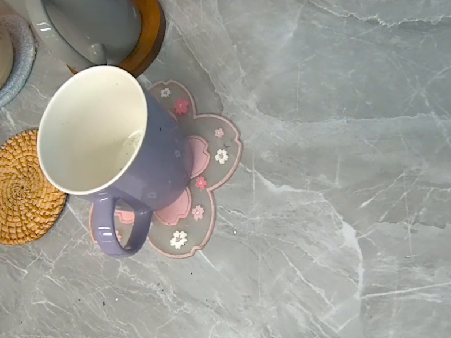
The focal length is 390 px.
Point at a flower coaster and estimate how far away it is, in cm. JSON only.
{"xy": [182, 225], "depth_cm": 32.6}
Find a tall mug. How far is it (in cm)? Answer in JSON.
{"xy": [86, 7], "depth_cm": 31.2}
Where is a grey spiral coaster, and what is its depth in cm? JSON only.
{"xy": [25, 48], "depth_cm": 41.7}
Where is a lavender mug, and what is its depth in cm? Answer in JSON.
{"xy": [113, 151], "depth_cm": 33.4}
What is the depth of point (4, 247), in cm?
37.0
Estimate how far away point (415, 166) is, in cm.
29.0
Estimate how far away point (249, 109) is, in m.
0.337
